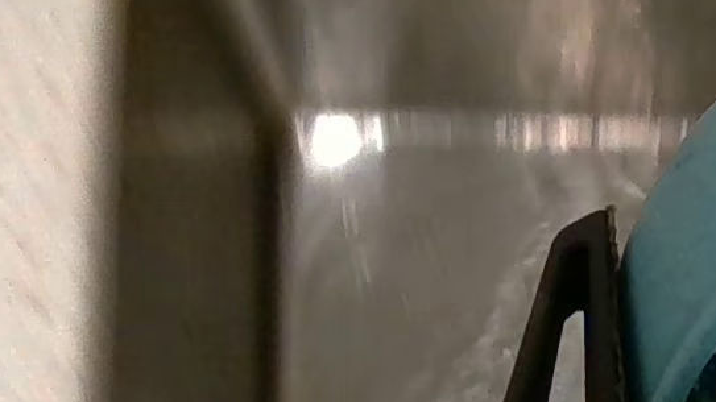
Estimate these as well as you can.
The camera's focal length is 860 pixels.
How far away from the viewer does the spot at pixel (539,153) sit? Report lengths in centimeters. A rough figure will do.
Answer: 44 centimeters
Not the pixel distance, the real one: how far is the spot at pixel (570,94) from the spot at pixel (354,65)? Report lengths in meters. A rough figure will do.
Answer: 0.11 meters
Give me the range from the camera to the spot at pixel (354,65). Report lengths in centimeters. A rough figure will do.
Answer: 42 centimeters
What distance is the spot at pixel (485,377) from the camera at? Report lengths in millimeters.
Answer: 416 millimeters
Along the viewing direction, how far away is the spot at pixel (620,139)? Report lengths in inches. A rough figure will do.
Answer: 17 inches
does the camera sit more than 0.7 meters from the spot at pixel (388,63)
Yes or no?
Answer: no
